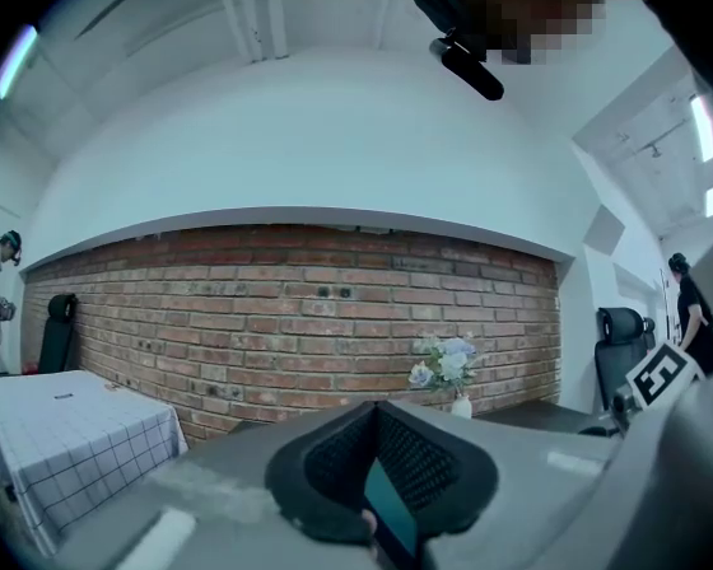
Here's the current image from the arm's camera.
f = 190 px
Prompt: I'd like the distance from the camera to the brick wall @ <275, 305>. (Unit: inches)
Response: Around 23.8 inches.

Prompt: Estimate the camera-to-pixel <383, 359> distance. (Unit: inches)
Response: Around 22.9 inches.

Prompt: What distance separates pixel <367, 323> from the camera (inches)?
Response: Around 23.9 inches.

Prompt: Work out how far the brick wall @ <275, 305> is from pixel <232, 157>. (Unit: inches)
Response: Around 22.5 inches.

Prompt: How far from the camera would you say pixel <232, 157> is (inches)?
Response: Around 22.8 inches.

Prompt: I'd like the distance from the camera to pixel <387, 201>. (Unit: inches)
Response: Around 22.0 inches.

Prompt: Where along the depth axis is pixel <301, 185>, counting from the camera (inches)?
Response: Around 21.9 inches.

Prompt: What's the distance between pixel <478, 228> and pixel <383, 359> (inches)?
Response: Around 21.3 inches.

